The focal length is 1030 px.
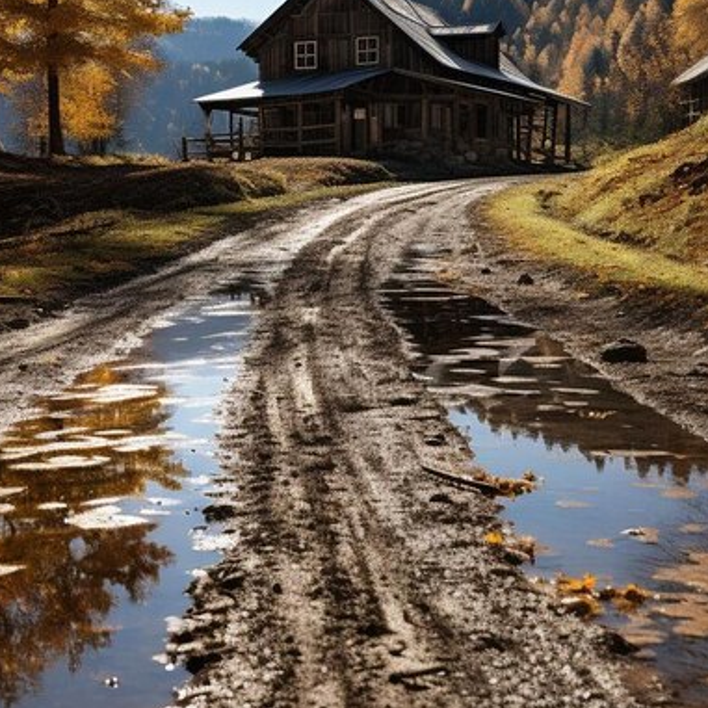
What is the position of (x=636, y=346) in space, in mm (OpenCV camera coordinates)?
(2533, -74, 9383)

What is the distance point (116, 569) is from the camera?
4414mm

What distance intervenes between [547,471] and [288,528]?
6.11 feet

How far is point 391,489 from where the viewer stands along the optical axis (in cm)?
541

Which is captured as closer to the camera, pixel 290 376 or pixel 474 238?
pixel 290 376

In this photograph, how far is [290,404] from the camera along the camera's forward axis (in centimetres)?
741

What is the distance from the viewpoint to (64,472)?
19.1ft

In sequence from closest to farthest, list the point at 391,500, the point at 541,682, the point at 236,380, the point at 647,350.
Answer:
the point at 541,682, the point at 391,500, the point at 236,380, the point at 647,350

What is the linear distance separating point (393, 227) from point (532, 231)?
10.9 ft

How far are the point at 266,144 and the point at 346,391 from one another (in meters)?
43.0

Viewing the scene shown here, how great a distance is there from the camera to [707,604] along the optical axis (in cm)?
404

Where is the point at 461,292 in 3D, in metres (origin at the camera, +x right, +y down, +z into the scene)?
(1.43, -0.82, 13.75)

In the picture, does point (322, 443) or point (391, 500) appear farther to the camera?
point (322, 443)

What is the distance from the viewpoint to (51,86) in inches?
1283

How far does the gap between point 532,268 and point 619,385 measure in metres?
7.38

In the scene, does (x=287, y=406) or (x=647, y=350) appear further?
(x=647, y=350)

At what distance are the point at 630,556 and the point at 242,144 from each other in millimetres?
46964

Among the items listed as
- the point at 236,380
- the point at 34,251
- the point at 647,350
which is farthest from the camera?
the point at 34,251

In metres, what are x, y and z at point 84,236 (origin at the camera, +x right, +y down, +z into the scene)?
(-4.73, -2.05, 17.87)

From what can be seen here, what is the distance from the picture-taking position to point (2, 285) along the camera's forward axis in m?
12.6

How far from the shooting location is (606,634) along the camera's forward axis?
374cm

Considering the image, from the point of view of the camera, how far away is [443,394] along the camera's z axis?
7.87 meters

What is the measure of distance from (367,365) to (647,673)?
18.0ft
